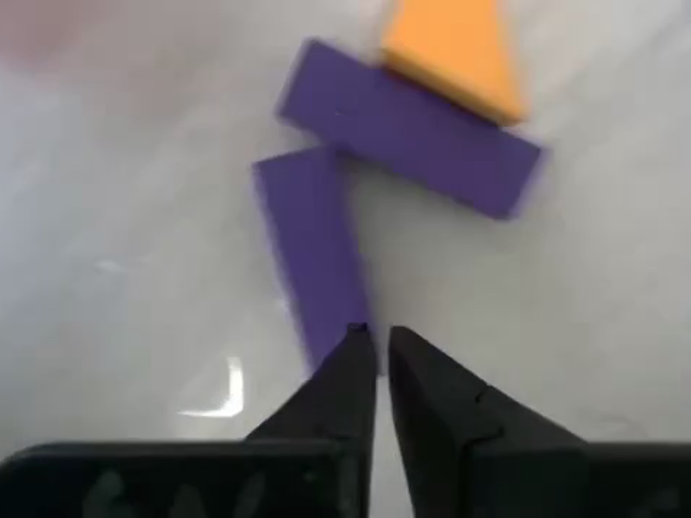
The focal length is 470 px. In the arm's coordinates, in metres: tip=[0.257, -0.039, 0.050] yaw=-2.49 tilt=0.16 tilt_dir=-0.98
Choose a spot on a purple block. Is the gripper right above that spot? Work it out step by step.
Purple block: pixel (310, 252)
Spot straight below the gripper: (371, 301)
Gap right in the picture ≈ -0.019 m
Gap up in the picture ≈ 0.016 m
Picture right, in the arm's axes = (cos(yaw), sin(yaw)) = (cos(-2.49), sin(-2.49)) = (-0.795, -0.606)
Picture up, in the arm's axes = (-sin(yaw), cos(yaw)) = (0.606, -0.795)
Move = gap right * picture right + gap up * picture up = -0.019 * (-0.795, -0.606) + 0.016 * (0.606, -0.795) = (0.025, -0.001) m
Goal = tip + move = (0.257, -0.039) + (0.025, -0.001) = (0.282, -0.040) m
Distance to move = sqrt(0.025^2 + (-0.001)^2) = 0.025 m
Lined up (within 0.02 m)? 0.025 >= 0.02, so no
